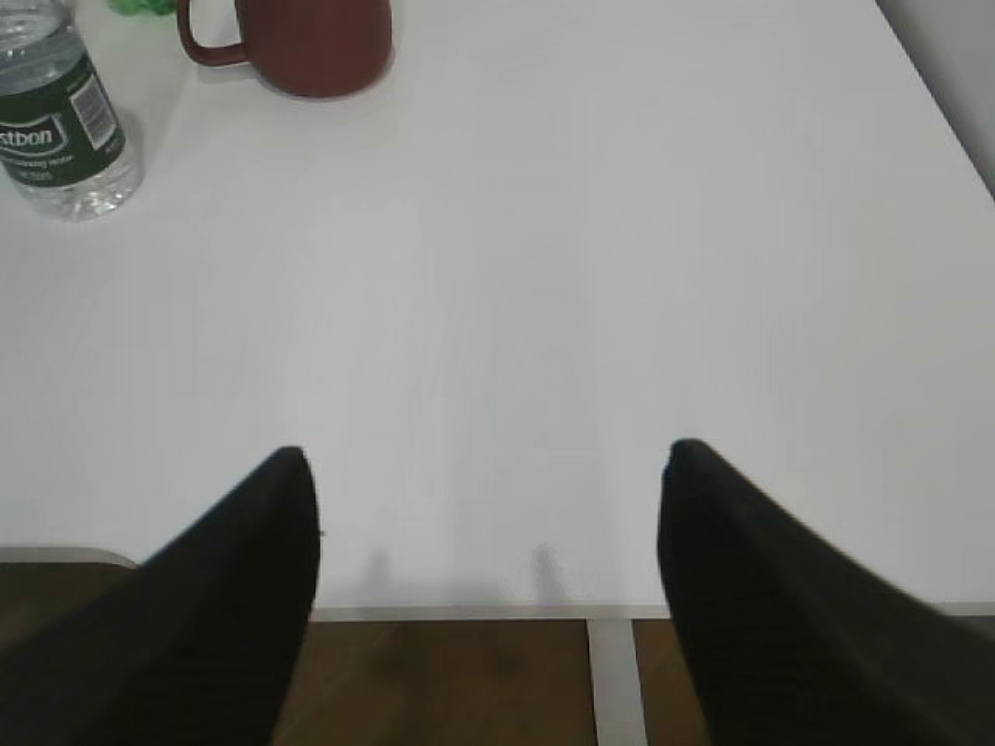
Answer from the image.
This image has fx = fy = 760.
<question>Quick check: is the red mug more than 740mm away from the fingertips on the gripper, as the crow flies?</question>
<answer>no</answer>
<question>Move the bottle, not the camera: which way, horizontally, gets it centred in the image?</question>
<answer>right</answer>
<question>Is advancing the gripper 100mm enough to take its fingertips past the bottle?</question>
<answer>no</answer>
